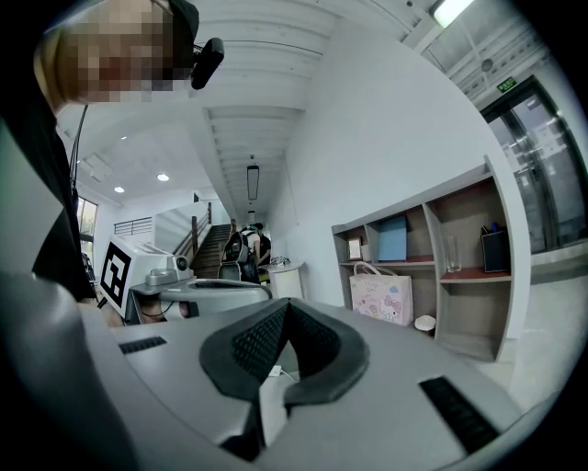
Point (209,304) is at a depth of 9 cm.
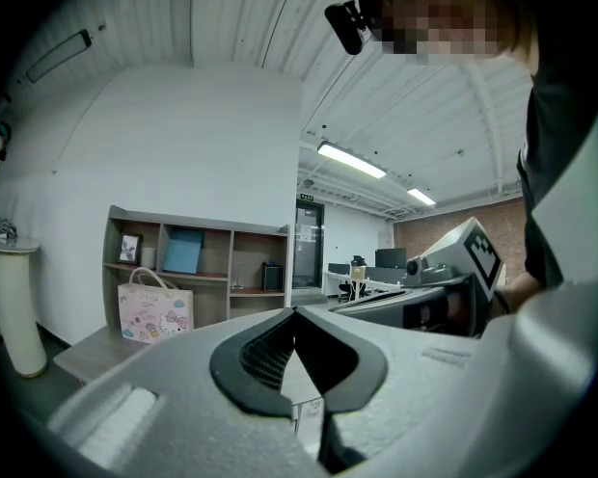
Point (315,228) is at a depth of 397 cm.
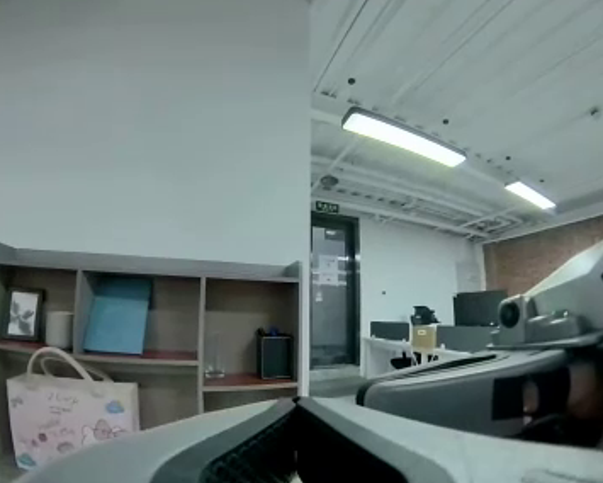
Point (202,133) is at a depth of 84 cm.
